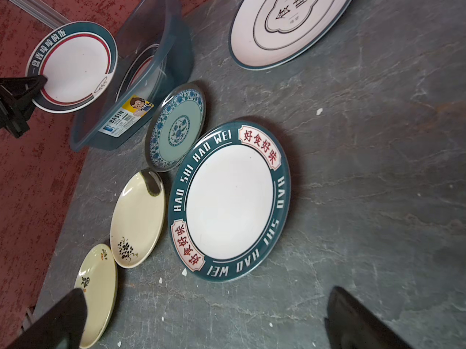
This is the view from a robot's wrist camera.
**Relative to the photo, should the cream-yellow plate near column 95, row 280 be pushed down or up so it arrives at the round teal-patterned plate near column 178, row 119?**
up

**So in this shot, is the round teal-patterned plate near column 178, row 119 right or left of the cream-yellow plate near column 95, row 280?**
right

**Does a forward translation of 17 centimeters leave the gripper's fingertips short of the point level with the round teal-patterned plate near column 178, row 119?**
yes

